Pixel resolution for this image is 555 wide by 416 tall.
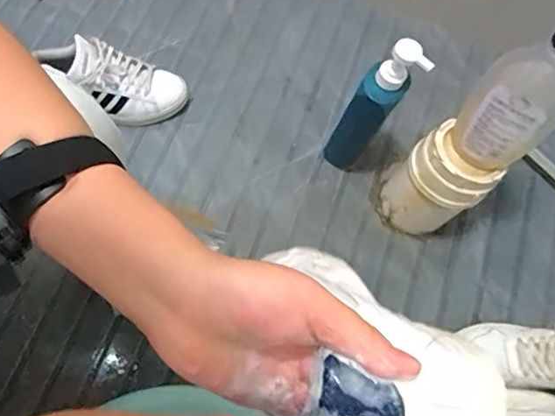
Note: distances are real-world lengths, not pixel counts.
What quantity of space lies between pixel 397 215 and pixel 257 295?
2.067ft

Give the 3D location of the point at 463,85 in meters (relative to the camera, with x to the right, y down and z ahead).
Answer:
(0.325, -0.220, 0.996)

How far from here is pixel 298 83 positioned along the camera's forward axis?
944mm

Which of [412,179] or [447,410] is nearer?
[447,410]

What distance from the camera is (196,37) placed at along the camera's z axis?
95.8 centimetres

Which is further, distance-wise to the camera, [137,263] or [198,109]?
[198,109]

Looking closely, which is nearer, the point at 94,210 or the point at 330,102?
the point at 94,210

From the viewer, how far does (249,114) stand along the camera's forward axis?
2.995 feet

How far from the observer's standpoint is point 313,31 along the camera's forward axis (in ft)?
3.223

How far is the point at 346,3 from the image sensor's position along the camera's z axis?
99.9cm

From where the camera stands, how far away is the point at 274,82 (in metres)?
0.941

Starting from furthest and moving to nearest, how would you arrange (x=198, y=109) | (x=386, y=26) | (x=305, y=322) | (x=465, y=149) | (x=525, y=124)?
(x=386, y=26) → (x=198, y=109) → (x=465, y=149) → (x=525, y=124) → (x=305, y=322)

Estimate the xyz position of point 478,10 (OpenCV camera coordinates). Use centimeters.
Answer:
(36.1, -36.4, 102.4)

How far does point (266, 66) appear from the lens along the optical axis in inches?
37.39

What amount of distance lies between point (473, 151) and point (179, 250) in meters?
0.558

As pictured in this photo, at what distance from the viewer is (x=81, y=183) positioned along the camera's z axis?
269 millimetres

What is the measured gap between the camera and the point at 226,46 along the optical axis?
3.158 ft

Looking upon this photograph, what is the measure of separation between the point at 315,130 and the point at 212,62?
0.221 m

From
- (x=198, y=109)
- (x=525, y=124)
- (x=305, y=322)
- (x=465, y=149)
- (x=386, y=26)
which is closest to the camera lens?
(x=305, y=322)

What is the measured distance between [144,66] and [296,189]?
32.0 cm

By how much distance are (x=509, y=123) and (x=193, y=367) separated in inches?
21.21

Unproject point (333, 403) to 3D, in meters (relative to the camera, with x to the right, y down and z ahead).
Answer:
(0.024, 0.090, 0.251)

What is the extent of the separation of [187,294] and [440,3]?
98.0 cm
